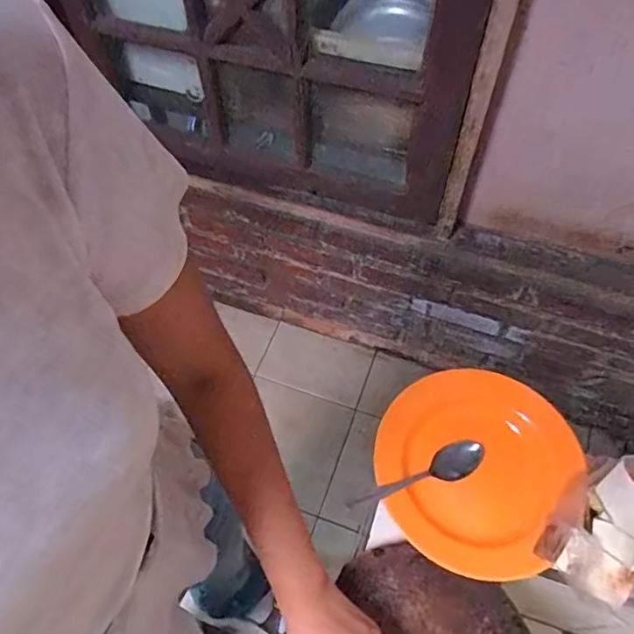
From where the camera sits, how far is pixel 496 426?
593mm

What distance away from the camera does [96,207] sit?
0.245 meters

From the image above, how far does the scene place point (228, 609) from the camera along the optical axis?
1102mm

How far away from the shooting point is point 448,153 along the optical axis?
0.976m

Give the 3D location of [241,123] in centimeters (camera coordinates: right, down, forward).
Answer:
(-15.5, -39.6, 111.4)

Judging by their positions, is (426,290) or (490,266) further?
(426,290)

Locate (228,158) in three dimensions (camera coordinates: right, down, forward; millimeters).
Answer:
(-189, -340, 1167)

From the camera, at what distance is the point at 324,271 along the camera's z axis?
130.0cm

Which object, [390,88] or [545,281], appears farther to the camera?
[545,281]

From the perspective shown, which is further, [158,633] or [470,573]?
[470,573]

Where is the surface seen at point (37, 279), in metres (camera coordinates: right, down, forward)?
(-0.114, -0.015, 0.222)

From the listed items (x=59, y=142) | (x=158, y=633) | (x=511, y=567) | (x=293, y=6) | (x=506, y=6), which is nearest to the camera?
(x=59, y=142)

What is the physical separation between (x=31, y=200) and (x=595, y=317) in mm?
1098

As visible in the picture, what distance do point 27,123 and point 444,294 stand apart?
3.551 ft

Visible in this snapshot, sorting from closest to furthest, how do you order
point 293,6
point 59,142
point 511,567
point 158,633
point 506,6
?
point 59,142 < point 158,633 < point 511,567 < point 506,6 < point 293,6

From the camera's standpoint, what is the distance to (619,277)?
1.050m

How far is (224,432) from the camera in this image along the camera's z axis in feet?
1.403

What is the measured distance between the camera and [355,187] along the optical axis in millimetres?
1121

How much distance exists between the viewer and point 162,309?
1.139 feet

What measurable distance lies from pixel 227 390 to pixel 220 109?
2.745ft

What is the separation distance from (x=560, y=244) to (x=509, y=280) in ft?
0.403

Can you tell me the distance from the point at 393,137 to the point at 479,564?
0.753 meters

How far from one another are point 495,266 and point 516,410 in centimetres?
55.9
